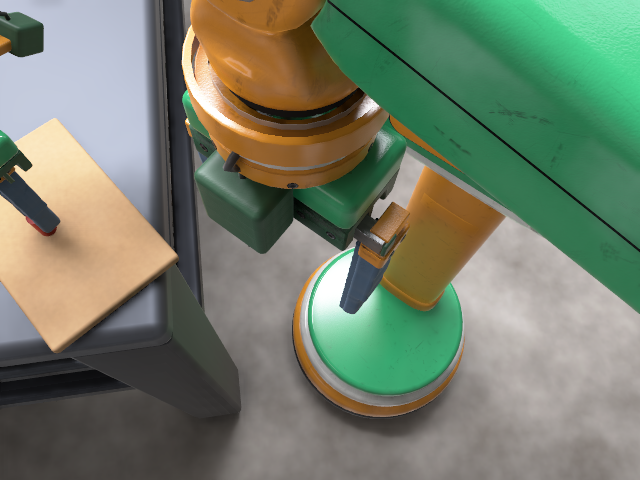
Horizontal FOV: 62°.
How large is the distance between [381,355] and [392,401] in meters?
0.10

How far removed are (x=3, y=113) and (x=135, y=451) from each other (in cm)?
91.3

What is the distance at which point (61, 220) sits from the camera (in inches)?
20.63

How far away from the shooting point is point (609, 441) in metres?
1.29

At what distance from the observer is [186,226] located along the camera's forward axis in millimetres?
1116

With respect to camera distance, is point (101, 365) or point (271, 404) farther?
point (271, 404)

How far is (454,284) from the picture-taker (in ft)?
4.70

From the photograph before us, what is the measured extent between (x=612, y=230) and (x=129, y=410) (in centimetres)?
133.7

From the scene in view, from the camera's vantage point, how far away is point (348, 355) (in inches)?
45.08

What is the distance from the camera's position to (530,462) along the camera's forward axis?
4.147 ft

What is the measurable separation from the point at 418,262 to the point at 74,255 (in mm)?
655

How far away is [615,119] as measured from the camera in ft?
0.29

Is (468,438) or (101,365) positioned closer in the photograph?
(101,365)

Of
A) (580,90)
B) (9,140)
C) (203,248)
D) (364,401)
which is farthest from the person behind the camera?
(203,248)

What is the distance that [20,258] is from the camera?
19.95 inches

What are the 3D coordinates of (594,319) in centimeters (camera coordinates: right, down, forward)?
(73.4, 21.3, 141.1)

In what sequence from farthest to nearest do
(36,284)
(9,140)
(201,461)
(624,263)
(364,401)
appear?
(201,461) → (364,401) → (36,284) → (9,140) → (624,263)

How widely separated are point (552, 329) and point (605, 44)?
144.9 centimetres

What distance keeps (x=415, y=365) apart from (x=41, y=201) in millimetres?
875

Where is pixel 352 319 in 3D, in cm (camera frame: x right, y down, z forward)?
(7.2, 17.7, 117.7)

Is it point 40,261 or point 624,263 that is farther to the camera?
point 40,261

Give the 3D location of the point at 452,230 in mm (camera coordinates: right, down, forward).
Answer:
(211, -15, 841)

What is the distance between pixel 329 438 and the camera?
49.79 inches
